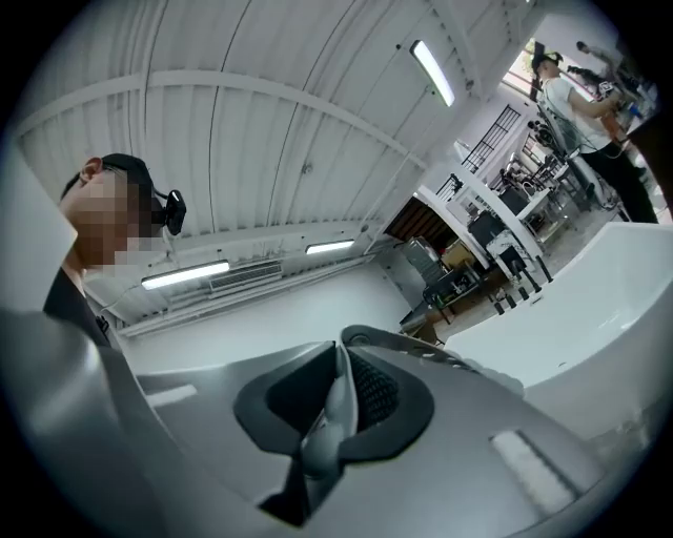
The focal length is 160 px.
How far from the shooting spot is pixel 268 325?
2.78 metres

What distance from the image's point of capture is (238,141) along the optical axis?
1.08 m

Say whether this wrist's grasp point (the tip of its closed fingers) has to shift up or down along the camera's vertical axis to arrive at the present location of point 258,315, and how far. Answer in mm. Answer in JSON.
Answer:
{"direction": "down", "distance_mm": 945}

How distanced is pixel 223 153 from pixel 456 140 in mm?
3622

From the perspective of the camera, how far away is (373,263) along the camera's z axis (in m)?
5.21

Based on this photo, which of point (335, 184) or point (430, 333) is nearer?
point (430, 333)

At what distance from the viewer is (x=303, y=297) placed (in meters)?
3.42

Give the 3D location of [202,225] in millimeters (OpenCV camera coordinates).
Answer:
(-1628, -459, 1511)

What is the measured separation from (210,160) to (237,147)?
0.887ft

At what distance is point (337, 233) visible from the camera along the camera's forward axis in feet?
10.88

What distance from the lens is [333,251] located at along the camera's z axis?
12.194 ft

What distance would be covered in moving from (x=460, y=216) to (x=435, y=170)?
1.20 m

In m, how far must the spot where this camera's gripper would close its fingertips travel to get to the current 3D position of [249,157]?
1.82

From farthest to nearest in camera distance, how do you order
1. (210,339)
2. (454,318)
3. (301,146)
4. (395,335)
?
(454,318) > (210,339) > (301,146) > (395,335)

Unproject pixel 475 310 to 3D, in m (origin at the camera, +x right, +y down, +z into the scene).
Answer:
(2.403, 0.823, 2.262)

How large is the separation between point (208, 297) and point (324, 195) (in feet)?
8.22

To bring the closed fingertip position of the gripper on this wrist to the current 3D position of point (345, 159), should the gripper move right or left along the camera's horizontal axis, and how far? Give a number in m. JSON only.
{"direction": "right", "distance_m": 0.077}

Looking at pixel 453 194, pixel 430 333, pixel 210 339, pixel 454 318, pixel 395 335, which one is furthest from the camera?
pixel 453 194

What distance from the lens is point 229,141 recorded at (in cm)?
103.3

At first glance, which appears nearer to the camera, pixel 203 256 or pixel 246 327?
pixel 203 256

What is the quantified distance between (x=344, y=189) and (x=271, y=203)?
1.15 m

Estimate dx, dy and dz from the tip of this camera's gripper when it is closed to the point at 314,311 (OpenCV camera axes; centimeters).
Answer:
(-54.0, 97.6, 324.1)

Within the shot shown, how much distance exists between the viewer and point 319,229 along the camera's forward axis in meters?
2.65

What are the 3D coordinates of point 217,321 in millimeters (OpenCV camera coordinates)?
(-2235, 1035, 2383)

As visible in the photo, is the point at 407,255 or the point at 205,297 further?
the point at 407,255

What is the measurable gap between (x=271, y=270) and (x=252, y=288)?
484mm

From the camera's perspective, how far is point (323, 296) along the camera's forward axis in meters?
3.64
